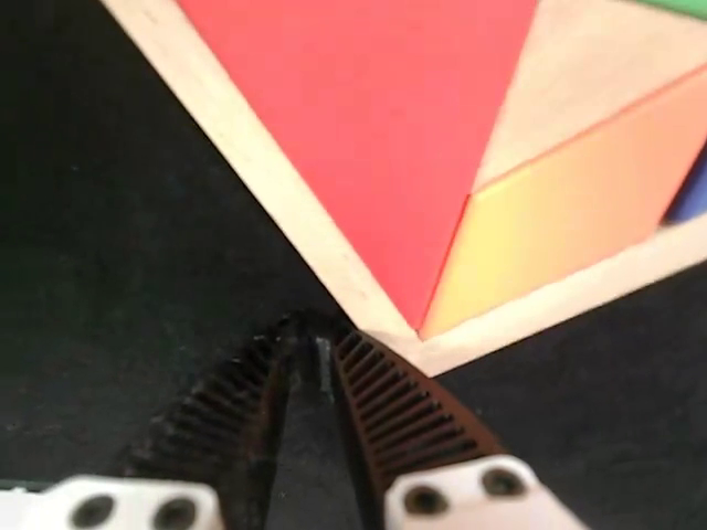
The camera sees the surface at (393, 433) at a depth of 3.5 inches.
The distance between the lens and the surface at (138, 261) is 4.3 inches.
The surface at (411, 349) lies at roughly 4.6 inches from the camera.
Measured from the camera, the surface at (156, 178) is 3.9 inches away.
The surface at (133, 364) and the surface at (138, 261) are 1.2 inches apart.
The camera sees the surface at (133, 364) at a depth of 4.8 inches.
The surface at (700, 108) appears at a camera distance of 3.6 inches.
